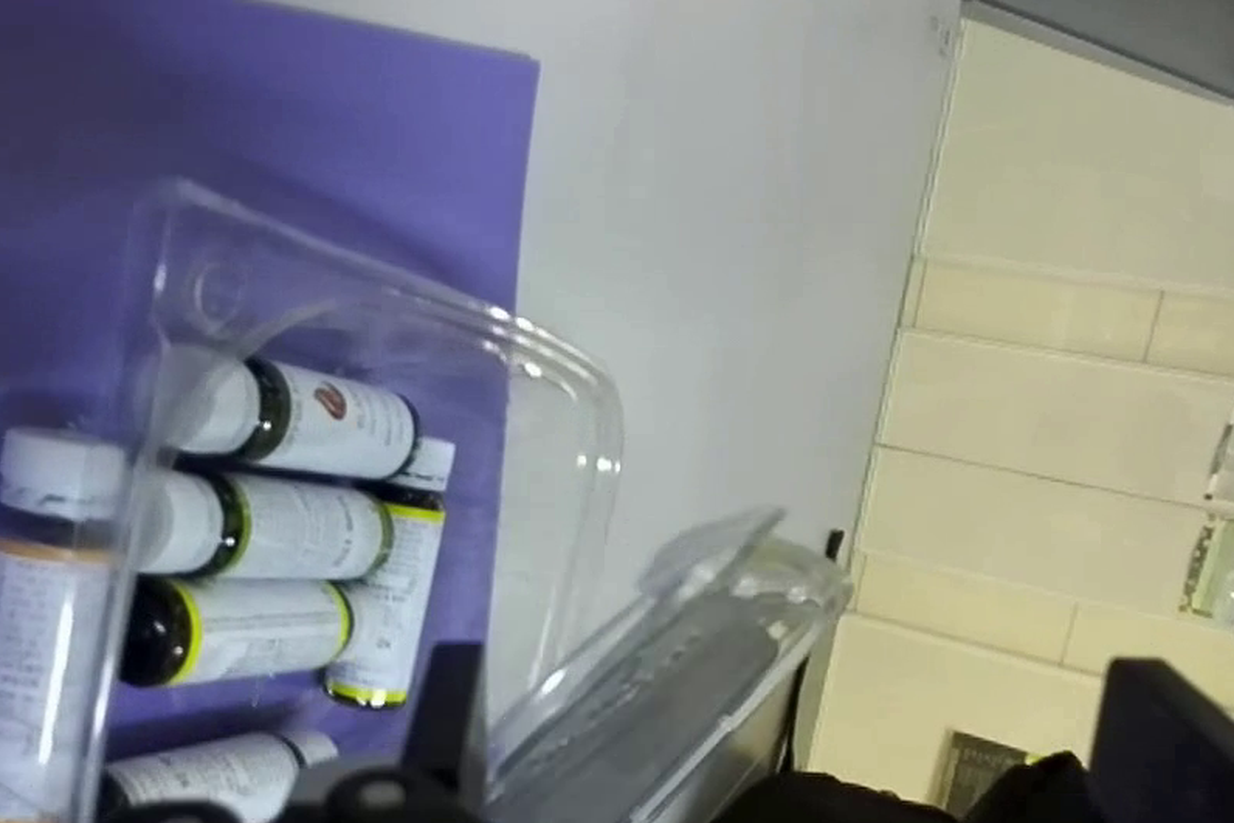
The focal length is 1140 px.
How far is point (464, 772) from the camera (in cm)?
12.9
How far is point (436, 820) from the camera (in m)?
0.111
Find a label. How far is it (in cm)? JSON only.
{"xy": [349, 439], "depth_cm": 26.8}
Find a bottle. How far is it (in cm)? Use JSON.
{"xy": [53, 532], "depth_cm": 20.2}
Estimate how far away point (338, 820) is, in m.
0.111
